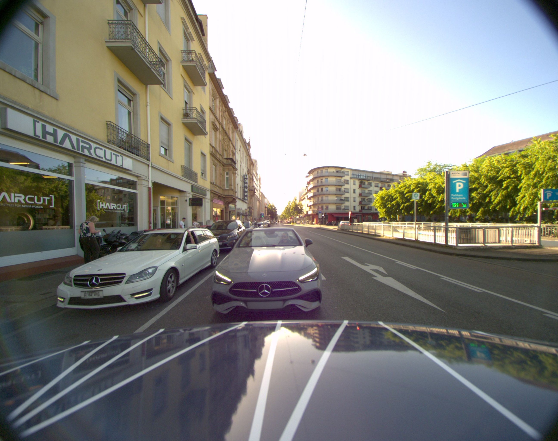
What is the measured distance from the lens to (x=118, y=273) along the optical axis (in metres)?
3.57

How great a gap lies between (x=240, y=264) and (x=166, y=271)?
5.54ft

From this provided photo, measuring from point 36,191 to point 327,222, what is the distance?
57065 mm

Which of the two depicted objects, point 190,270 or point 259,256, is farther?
point 190,270

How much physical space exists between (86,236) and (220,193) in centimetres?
1671

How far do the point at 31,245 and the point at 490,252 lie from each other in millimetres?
17251

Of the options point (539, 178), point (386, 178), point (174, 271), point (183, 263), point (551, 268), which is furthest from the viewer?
point (386, 178)

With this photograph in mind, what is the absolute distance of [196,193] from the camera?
15658 mm

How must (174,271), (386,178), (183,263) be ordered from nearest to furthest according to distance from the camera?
(174,271), (183,263), (386,178)

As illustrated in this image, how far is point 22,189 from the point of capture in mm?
9126

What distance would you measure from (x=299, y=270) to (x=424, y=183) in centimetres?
3310

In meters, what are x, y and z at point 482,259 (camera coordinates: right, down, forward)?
(8.14, 1.49, 7.90)

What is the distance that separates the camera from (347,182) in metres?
63.8

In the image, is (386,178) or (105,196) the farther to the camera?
(386,178)

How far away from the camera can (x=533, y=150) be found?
45.9ft

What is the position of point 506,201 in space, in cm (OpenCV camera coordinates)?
(1983, -186, 1717)

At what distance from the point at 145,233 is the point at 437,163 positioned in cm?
5633

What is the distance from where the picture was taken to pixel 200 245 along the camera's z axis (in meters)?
5.86

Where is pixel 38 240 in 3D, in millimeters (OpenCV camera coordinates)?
(-7023, 507, 5690)

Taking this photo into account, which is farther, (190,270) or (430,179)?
(430,179)

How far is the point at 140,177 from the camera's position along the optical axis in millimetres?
9575

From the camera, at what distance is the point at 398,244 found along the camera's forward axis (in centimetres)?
1266

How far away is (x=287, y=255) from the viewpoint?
4.02 meters
